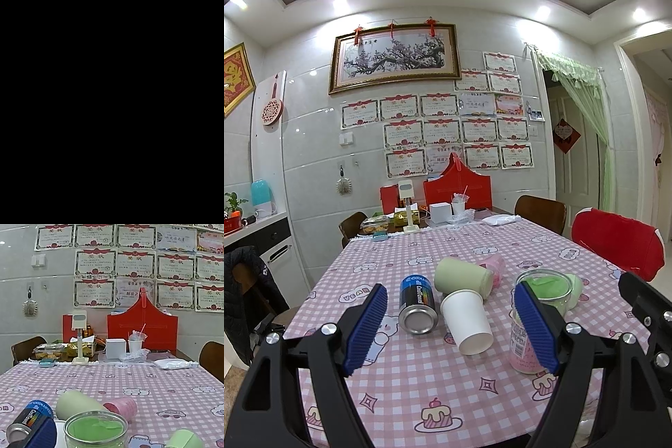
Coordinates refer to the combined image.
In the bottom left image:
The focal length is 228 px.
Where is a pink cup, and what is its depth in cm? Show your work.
Position in the image: (122, 407)
Edge pixels: (112, 398), (136, 414)
Size in pixels = sqrt((136 - 112)^2 + (414 - 398)^2) = 29 px
Actual size ≈ 6.5 cm
Depth = focal length * actual size / size in pixels = 228 * 6.5 / 29 = 51.1 cm
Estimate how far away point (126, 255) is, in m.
1.426
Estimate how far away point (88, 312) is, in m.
1.478
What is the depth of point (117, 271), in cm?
144.2
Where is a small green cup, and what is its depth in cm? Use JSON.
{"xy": [182, 446], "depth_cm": 33.0}
